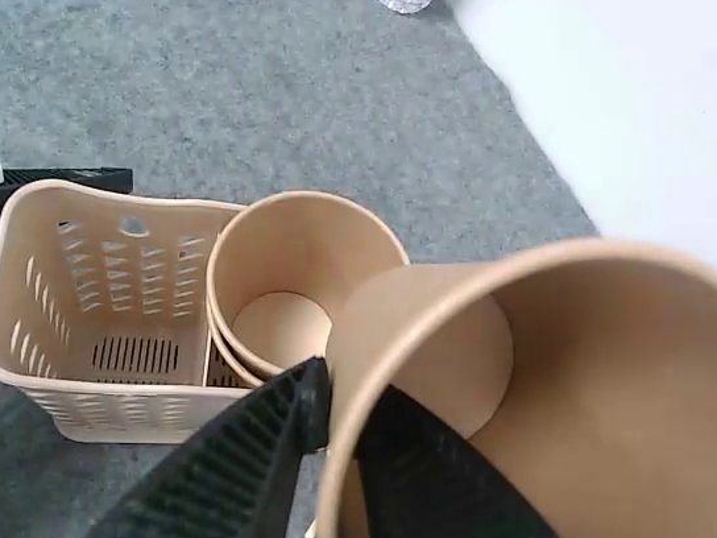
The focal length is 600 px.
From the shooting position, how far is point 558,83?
507mm

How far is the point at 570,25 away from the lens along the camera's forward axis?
1.560 feet

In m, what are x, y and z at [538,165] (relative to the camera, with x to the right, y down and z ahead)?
(0.164, -0.094, 0.548)

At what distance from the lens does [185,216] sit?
0.27 meters

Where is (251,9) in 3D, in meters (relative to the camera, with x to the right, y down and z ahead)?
(-0.091, -0.219, 0.512)

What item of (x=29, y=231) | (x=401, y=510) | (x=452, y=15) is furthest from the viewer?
(x=452, y=15)

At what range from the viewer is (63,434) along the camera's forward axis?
32.5 centimetres

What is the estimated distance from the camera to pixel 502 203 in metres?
0.52

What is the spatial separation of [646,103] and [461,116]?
153 mm

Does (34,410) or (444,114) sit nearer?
(34,410)

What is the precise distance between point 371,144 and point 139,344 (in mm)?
245

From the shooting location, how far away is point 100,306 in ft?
1.10

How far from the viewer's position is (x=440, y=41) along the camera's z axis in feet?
1.88

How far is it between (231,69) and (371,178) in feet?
0.46

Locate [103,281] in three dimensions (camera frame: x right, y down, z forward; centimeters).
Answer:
(-13.2, 0.7, 31.1)

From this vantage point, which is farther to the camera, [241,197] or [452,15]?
[452,15]

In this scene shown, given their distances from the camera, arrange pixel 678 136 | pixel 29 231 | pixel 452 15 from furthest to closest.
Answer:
1. pixel 452 15
2. pixel 678 136
3. pixel 29 231

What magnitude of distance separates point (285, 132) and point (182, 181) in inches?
3.70

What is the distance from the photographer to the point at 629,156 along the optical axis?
0.48 meters

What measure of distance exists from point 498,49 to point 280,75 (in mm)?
200

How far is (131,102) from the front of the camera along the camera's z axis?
435 mm

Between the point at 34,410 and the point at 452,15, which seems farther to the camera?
the point at 452,15
